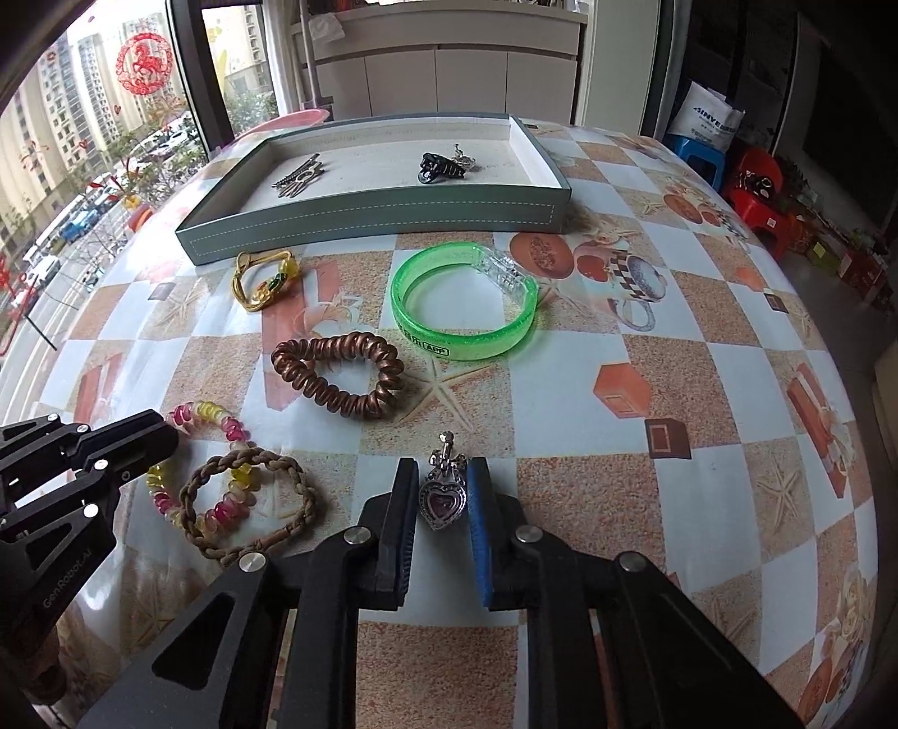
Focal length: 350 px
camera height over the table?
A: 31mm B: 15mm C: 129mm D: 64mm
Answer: C: 129mm
